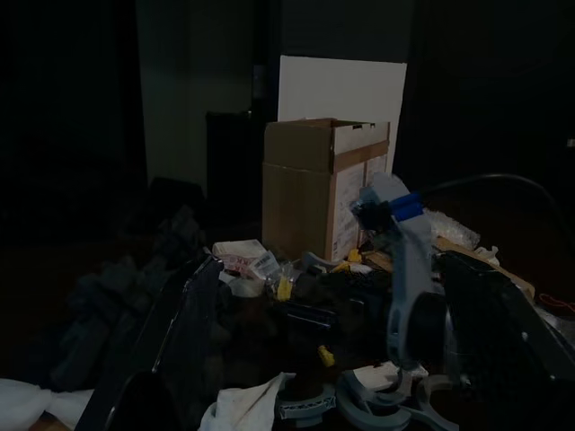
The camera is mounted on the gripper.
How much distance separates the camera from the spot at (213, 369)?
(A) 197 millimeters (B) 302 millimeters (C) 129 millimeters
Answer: (B)
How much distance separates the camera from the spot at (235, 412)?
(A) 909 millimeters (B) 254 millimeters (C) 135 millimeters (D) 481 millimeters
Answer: (B)
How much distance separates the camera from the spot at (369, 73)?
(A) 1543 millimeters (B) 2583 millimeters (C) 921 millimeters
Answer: (C)
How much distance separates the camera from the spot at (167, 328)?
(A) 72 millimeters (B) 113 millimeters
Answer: (A)
